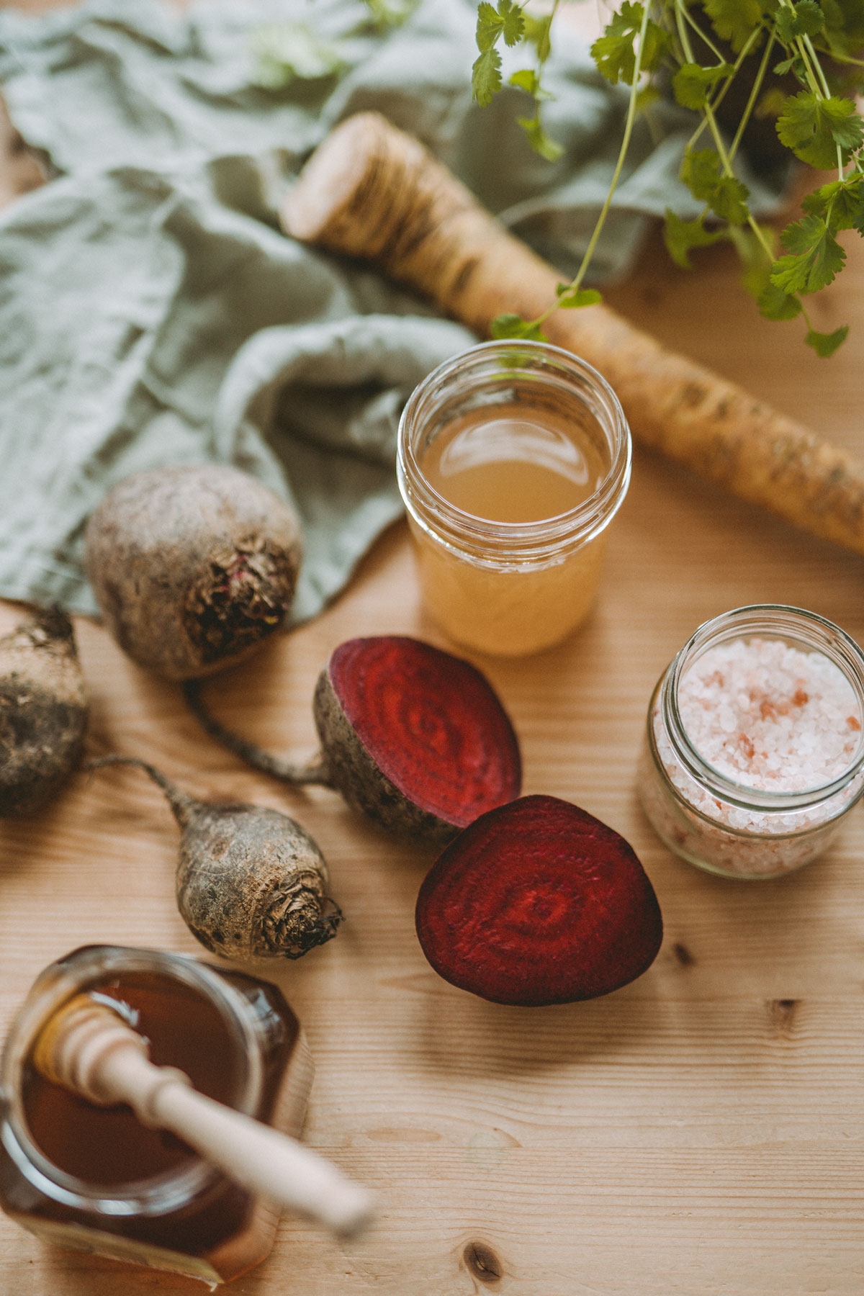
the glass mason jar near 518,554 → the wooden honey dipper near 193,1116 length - 191 mm.
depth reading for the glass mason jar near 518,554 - 417 mm.
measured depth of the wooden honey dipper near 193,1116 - 329 mm.
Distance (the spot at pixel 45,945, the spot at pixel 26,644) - 103 mm.
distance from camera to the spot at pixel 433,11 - 519 mm.
